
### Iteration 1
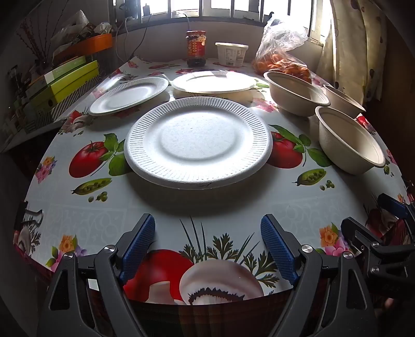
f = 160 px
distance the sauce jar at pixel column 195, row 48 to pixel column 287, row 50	303 mm.
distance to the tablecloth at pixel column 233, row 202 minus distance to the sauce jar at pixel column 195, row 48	-265 mm.
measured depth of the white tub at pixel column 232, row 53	422 mm.
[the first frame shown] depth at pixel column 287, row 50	355 mm.

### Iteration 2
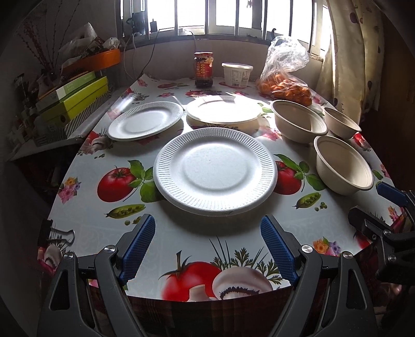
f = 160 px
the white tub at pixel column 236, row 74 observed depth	485 mm.
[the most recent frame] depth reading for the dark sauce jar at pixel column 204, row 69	462 mm.
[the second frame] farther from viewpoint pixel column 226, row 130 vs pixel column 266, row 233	Pixel column 226, row 130.

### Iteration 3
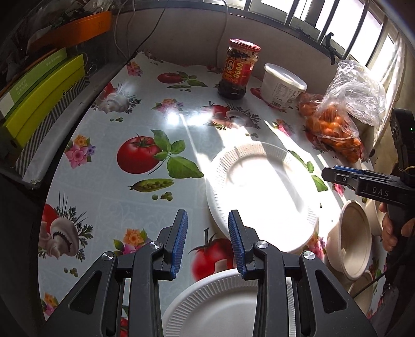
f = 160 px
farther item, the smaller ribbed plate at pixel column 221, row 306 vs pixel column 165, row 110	Pixel column 165, row 110.
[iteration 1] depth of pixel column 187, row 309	77 mm.

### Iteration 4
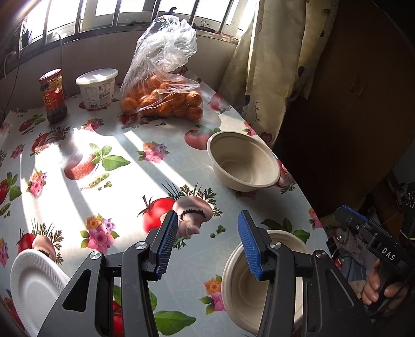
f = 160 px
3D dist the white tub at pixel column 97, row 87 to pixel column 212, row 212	379 mm.
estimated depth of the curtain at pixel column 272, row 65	385 mm.
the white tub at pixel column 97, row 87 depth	272 mm.
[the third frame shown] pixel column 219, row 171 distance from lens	208 mm.
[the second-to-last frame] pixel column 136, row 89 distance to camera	294 mm.

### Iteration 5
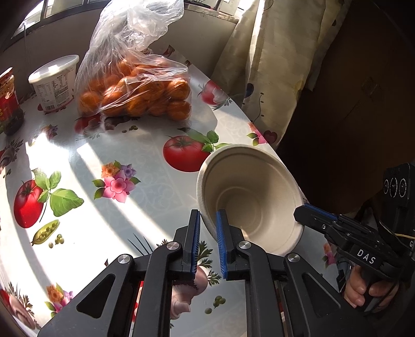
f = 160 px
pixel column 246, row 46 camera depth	390 mm.
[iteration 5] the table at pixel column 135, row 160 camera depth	189 mm.
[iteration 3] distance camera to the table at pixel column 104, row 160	199 mm.
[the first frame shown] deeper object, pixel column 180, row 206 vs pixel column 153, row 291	Pixel column 180, row 206.
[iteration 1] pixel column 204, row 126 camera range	201 mm.
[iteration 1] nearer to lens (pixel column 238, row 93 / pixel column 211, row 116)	Pixel column 211, row 116.
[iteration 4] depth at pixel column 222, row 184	269 mm.
